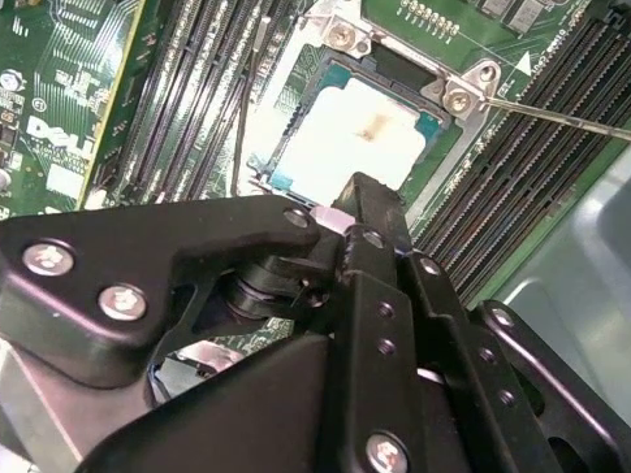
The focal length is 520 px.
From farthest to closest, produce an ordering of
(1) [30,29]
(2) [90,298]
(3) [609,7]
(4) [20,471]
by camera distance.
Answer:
1. (4) [20,471]
2. (1) [30,29]
3. (3) [609,7]
4. (2) [90,298]

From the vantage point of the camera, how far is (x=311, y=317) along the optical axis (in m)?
0.110

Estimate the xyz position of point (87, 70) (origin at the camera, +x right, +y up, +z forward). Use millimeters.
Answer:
(-82, 60, 187)

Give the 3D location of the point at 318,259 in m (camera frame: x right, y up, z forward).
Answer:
(0.001, -0.005, 0.113)

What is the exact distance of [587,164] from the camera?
0.190m

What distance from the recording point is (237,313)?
10.9cm

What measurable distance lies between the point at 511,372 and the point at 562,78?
4.91 inches

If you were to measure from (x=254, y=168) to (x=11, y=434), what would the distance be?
140mm

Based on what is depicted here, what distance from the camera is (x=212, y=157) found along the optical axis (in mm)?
200

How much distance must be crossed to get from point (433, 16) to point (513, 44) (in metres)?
0.030

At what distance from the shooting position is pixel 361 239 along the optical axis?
0.395 feet

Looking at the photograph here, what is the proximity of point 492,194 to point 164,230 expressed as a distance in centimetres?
14.8

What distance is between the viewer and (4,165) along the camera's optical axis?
20.9cm

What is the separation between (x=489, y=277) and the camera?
0.223 m

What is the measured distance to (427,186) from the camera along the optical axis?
203 millimetres

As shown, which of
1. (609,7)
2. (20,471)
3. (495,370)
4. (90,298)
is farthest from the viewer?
(20,471)

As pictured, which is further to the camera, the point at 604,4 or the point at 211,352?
the point at 211,352

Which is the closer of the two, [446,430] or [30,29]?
[446,430]

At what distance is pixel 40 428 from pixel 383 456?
42mm

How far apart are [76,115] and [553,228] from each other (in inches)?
7.66

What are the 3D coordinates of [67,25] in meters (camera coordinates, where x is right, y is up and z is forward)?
(-0.086, 0.073, 0.179)

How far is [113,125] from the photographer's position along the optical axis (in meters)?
0.171

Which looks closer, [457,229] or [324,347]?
[324,347]
